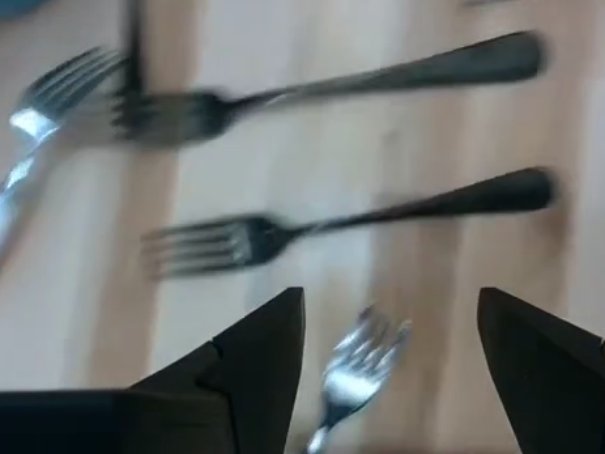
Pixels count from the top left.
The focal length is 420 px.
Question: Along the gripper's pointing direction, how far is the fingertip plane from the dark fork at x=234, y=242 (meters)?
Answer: 0.076 m

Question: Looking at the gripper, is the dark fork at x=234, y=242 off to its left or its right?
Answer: left

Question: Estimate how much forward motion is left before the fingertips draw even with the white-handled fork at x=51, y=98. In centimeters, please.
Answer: 10.9 cm

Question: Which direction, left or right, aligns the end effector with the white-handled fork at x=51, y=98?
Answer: left

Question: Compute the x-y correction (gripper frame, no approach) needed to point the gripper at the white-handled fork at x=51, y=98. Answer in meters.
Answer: 0.152 m to the left, 0.048 m up

